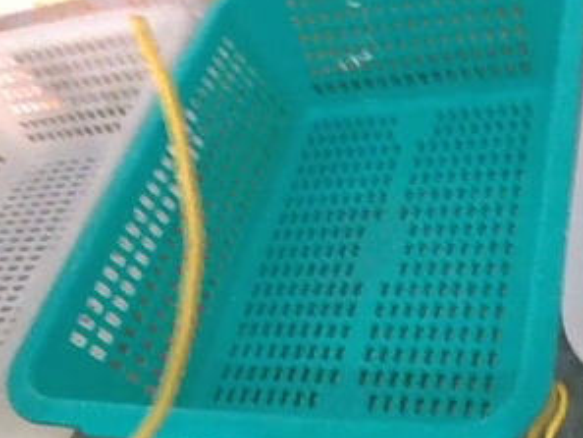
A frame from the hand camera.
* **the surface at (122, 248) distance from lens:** 45 centimetres
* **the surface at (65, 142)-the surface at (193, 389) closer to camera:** the surface at (193, 389)
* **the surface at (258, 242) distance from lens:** 53 centimetres
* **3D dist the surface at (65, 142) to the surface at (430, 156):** 34 centimetres
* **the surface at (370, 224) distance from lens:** 50 centimetres
